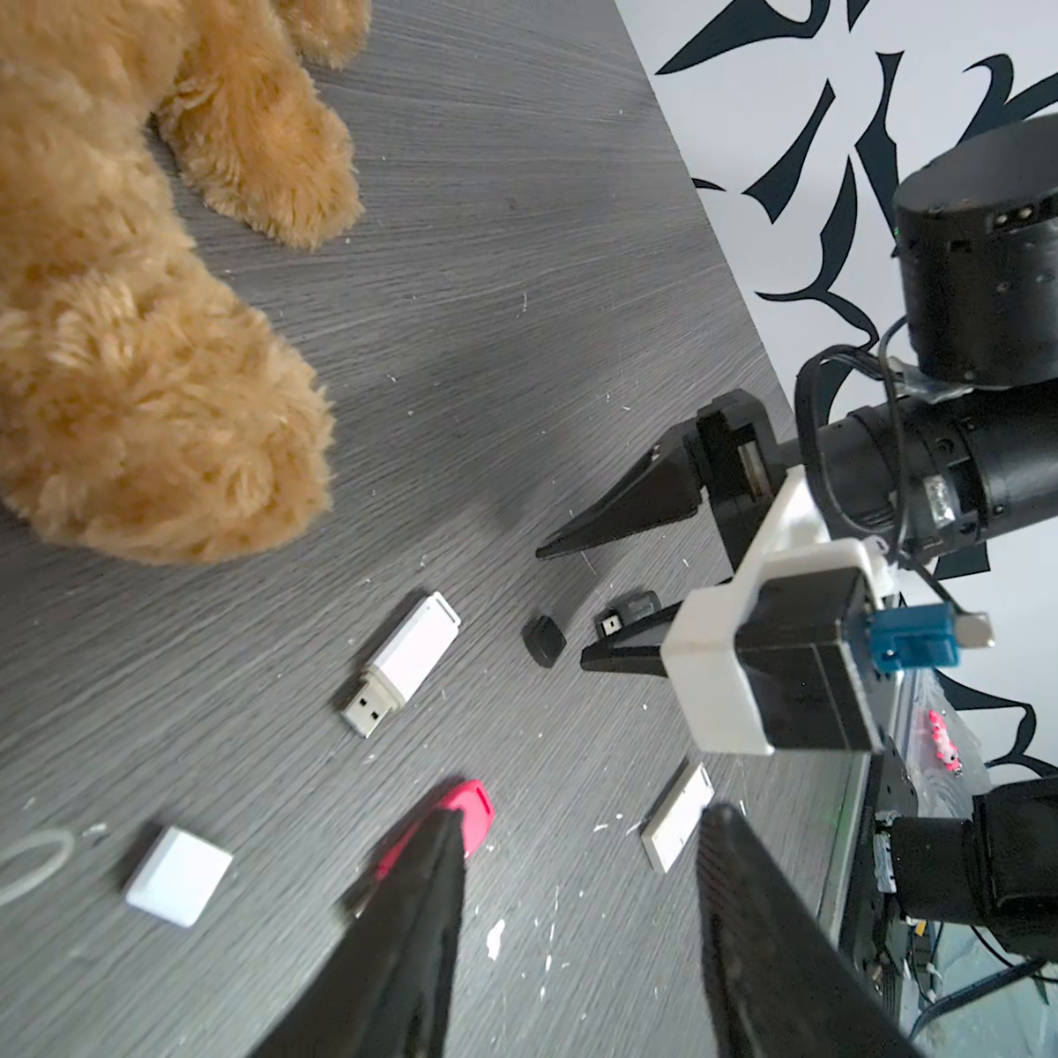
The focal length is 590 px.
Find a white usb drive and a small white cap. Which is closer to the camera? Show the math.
White usb drive: at (423, 637), depth: about 21.6 cm
Small white cap: at (176, 879), depth: about 14.6 cm
Compare the depths: 14.6 < 21.6
Closer to the camera: small white cap
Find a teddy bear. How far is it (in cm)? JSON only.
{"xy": [140, 416], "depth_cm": 11.3}
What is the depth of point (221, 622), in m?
0.176
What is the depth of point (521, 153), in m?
0.369
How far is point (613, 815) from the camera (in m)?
0.273
